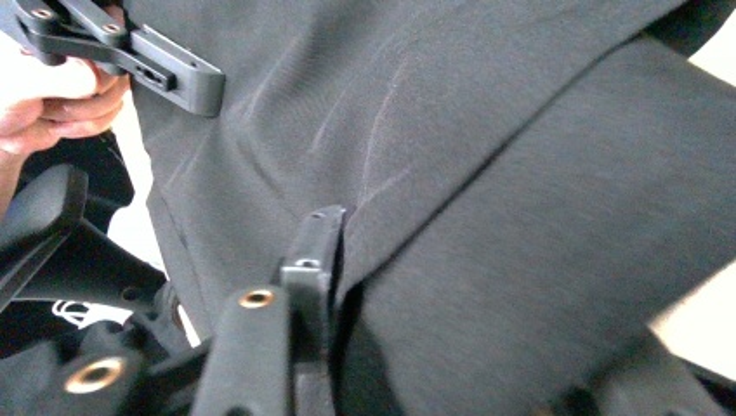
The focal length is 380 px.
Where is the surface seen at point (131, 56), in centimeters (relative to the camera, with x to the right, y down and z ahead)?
(-10.2, -6.6, 16.2)

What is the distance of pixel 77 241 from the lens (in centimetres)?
38.1

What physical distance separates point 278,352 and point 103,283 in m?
0.47

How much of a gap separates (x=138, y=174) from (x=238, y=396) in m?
0.28

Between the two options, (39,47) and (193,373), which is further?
(39,47)

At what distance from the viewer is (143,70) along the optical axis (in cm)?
16.8

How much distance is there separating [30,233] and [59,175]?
2.29 inches

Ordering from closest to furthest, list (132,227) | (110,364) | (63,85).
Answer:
1. (110,364)
2. (63,85)
3. (132,227)

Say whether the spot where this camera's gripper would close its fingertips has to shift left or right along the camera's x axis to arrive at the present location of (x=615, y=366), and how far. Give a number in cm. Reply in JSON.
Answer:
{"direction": "right", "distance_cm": 2.8}

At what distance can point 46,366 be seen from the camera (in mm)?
288

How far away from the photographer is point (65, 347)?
0.31 meters

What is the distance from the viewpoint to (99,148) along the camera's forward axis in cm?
111.6

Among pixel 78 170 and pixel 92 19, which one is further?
pixel 78 170

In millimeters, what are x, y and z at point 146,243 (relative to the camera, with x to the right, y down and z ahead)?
(-779, 127, 1325)

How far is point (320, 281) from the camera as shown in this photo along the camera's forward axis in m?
0.07

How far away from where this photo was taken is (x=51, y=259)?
370mm

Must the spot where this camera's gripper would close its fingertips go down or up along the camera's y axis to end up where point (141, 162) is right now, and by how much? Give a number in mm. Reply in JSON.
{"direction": "up", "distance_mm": 40}

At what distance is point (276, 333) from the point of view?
0.198 feet

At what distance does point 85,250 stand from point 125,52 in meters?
0.32

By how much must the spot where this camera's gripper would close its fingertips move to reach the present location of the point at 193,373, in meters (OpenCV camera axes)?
(-0.039, 0.022, -0.048)

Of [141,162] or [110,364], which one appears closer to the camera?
[110,364]

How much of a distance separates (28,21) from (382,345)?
0.19m

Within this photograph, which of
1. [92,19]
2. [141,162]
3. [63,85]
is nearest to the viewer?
[92,19]

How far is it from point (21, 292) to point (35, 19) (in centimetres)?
35.5

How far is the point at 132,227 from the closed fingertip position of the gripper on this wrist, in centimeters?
141.9

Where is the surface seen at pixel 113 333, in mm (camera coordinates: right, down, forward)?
(-226, 112, 333)

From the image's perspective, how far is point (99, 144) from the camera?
3.637 ft
